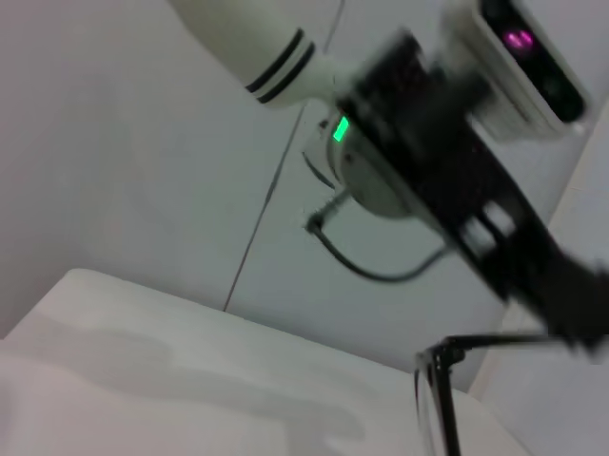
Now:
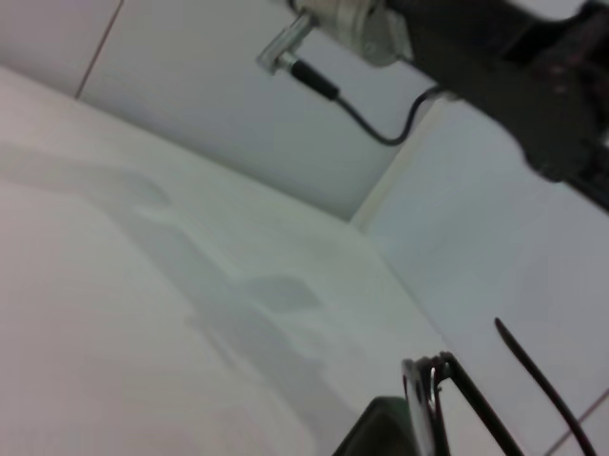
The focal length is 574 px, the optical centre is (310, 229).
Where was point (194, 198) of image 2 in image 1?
[323, 380]
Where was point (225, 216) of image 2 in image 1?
[349, 393]
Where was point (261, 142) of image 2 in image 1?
[376, 326]
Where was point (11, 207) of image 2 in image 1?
[191, 398]
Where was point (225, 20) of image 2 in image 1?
[335, 235]
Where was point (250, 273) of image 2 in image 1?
[374, 442]
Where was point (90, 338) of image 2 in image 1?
out of view
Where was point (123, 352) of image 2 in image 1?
out of view
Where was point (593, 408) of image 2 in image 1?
out of view
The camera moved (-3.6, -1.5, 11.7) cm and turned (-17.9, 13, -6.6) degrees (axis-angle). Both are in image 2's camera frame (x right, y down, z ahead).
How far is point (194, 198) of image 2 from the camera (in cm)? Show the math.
Same point in image 1: (323, 380)
Lens distortion: small
With the camera's turn undone = (323, 380) rotated by (17.9, -13, 6.6) degrees = (185, 191)
Disparity in x = 185 - 194 = -9 px, too small to triangulate
Depth: about 55.8 cm
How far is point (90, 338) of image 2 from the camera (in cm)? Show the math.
Same point in image 1: out of view, so can't triangulate
Depth: about 32.8 cm
